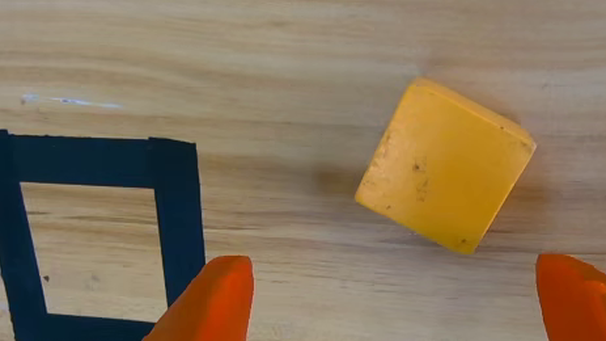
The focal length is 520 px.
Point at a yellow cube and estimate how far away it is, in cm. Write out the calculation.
Pixel: (448, 161)
Opposite edges: (384, 136), (506, 197)
Size in pixels = sqrt((506 - 384)^2 + (197 - 136)^2) = 136 px
Real size: about 3.9 cm
Distance = focal length * real size / size in pixels = 520 * 3.9 / 136 = 14.9 cm
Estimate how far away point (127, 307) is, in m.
0.229
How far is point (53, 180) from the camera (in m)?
0.214
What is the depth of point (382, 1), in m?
0.172
